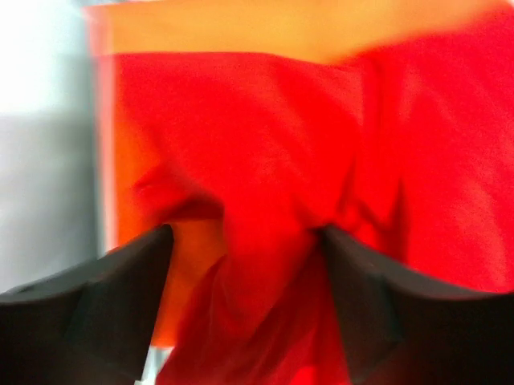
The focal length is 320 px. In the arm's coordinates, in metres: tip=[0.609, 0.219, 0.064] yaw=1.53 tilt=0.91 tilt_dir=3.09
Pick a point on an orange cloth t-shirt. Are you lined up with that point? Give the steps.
Orange cloth t-shirt: pixel (242, 27)
Spot straight below the gripper: (246, 231)
Error right in the picture ~ -0.002 m
Error up in the picture ~ 0.108 m
Picture right, in the arm's axes = (cos(yaw), sin(yaw)) = (cos(1.53), sin(1.53)) = (0.041, 0.999)
Picture up, in the arm's axes = (-sin(yaw), cos(yaw)) = (-0.999, 0.041)
Move = error right * picture right + error up * picture up = -0.002 * (0.041, 0.999) + 0.108 * (-0.999, 0.041) = (-0.108, 0.002) m
New position = tip + move = (0.609, 0.219) + (-0.108, 0.002) = (0.501, 0.221) m
Distance to move = sqrt((-0.108)**2 + 0.002**2) = 0.108 m
Lined up (within 0.02 m)? 0.108 >= 0.02, so no
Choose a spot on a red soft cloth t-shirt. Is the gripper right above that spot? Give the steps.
Red soft cloth t-shirt: pixel (265, 129)
Spot straight below the gripper: (246, 231)
Error right in the picture ~ 0.009 m
Error up in the picture ~ 0.044 m
Picture right, in the arm's axes = (cos(yaw), sin(yaw)) = (cos(1.53), sin(1.53)) = (0.041, 0.999)
Picture up, in the arm's axes = (-sin(yaw), cos(yaw)) = (-0.999, 0.041)
Move = error right * picture right + error up * picture up = 0.009 * (0.041, 0.999) + 0.044 * (-0.999, 0.041) = (-0.044, 0.011) m
New position = tip + move = (0.609, 0.219) + (-0.044, 0.011) = (0.565, 0.230) m
Distance to move = sqrt((-0.044)**2 + 0.011**2) = 0.045 m
Lined up (within 0.02 m)? 0.045 >= 0.02, so no
